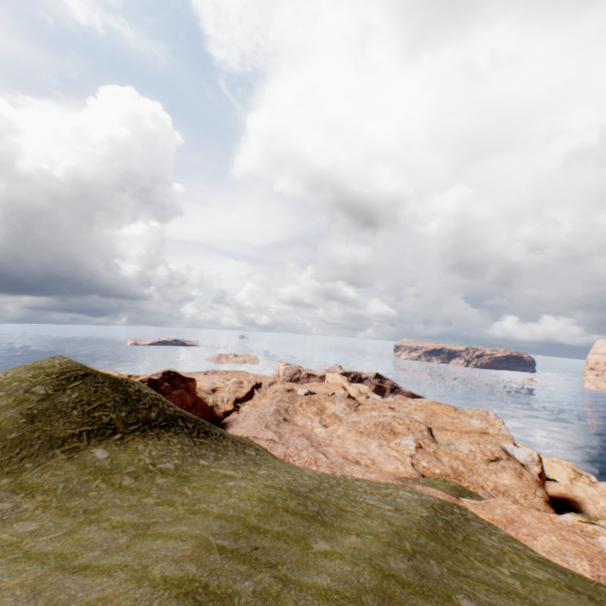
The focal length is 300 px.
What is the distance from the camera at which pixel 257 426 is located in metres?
44.7

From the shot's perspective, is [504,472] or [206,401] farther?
[206,401]

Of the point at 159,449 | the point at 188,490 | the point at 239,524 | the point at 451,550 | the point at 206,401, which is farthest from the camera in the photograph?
the point at 206,401

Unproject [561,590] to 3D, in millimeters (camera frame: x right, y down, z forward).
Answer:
(12193, 13530, 14266)

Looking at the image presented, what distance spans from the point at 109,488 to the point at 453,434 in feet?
139

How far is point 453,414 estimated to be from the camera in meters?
55.2

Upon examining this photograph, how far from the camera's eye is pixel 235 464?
80.8 ft

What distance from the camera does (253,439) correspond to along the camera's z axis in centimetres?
3922

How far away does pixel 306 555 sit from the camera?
12.3 meters

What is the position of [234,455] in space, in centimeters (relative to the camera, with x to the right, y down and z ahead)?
(-624, 1391, 2756)

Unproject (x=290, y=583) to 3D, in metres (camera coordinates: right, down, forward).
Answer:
(-0.41, 9.11, 9.84)

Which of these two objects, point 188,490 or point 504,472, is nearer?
point 188,490

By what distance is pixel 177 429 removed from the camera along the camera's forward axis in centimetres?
2611

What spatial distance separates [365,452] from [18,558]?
32.3 m

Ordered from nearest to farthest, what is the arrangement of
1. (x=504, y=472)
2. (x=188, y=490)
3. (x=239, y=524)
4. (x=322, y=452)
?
(x=239, y=524) < (x=188, y=490) < (x=322, y=452) < (x=504, y=472)

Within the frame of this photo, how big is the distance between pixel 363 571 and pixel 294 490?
9498 millimetres

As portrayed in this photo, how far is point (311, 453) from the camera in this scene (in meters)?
32.4

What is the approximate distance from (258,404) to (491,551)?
47.9 metres

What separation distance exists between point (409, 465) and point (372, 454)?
13.6ft

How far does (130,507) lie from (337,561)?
10066mm

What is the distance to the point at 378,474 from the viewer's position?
29047 millimetres

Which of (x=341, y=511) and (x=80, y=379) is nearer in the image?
(x=341, y=511)

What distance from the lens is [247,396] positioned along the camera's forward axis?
64625 mm
